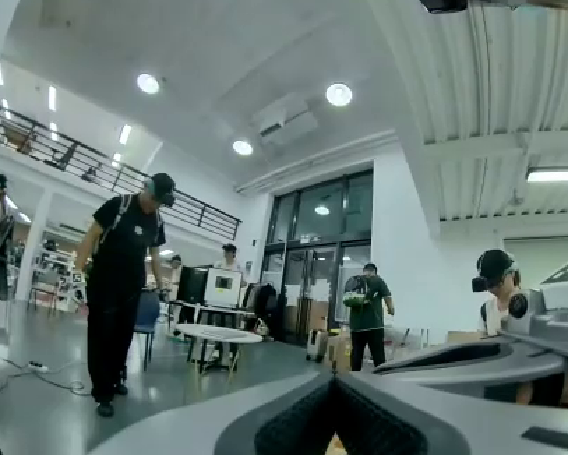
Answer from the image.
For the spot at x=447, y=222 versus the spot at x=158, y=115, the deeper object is the spot at x=158, y=115.
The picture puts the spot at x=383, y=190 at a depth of 4.04m.
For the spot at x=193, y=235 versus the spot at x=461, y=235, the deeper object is the spot at x=193, y=235.
